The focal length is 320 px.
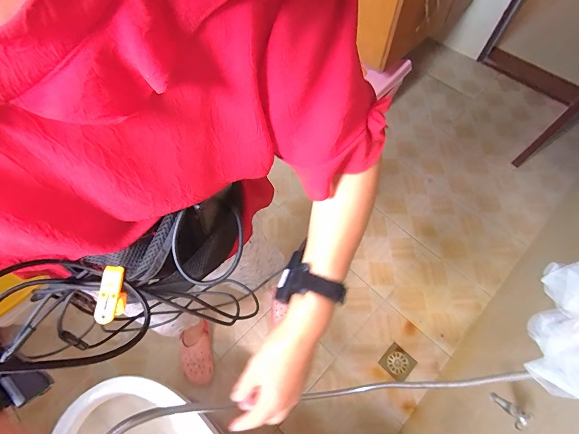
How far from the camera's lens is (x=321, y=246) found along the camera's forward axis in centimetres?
35.1

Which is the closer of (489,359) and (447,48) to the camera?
(489,359)

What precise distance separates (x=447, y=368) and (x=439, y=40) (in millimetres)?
1867

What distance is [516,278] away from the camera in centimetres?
121.0

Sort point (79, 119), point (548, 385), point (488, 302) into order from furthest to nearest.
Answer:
point (488, 302) > point (548, 385) > point (79, 119)

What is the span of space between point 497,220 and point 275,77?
1.499 meters

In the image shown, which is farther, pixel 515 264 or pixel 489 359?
pixel 515 264

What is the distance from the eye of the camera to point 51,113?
0.584ft

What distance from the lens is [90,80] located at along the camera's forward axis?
180 mm

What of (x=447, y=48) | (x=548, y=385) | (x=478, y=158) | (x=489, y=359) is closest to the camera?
(x=548, y=385)

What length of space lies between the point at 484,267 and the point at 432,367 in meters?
0.454

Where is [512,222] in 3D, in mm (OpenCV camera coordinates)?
(986, 26, 1398)

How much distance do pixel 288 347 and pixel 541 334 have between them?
36.0 cm

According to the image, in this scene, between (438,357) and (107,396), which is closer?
(107,396)

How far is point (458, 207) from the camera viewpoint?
55.71 inches

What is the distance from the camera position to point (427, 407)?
1030 mm

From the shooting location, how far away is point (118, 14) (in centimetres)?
16.4

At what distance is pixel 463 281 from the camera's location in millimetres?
1251

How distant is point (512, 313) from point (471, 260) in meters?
0.235

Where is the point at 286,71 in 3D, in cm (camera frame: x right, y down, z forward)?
(-0.3, -10.6, 22.9)

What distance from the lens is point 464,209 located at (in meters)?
1.421

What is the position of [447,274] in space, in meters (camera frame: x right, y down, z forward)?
(0.637, 0.232, 1.273)

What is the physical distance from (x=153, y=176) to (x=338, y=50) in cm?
17.0
